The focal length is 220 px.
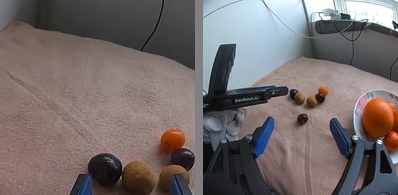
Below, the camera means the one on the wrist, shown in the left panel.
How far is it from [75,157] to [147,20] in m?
0.370

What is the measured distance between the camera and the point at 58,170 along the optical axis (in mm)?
170

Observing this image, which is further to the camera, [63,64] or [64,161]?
[63,64]

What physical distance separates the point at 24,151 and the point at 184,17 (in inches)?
16.65

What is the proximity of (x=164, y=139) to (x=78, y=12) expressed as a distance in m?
0.369

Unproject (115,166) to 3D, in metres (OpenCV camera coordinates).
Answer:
(0.014, 0.055, 0.164)

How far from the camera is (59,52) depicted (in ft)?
1.003

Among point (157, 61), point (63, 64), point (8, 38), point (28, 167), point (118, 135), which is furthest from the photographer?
point (157, 61)

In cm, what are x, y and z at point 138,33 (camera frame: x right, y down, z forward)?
(8.9, -14.8, 47.0)

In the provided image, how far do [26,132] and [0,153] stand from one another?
3.4 cm

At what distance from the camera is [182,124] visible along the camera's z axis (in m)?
0.242

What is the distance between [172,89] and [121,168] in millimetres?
164

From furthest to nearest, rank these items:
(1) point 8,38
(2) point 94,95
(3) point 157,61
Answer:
(3) point 157,61, (1) point 8,38, (2) point 94,95

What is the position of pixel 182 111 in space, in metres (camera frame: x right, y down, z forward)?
(0.108, 0.017, 0.259)

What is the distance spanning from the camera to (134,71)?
0.305 metres

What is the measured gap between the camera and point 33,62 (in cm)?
27.6

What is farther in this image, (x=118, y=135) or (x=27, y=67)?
(x=27, y=67)

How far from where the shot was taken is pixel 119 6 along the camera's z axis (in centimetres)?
44.1

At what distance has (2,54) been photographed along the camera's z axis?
27.6 cm

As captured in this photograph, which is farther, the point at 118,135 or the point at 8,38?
the point at 8,38

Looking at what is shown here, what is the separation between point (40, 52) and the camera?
29.6 cm

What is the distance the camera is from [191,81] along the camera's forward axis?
0.321 m

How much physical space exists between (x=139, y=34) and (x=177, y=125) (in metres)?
0.292
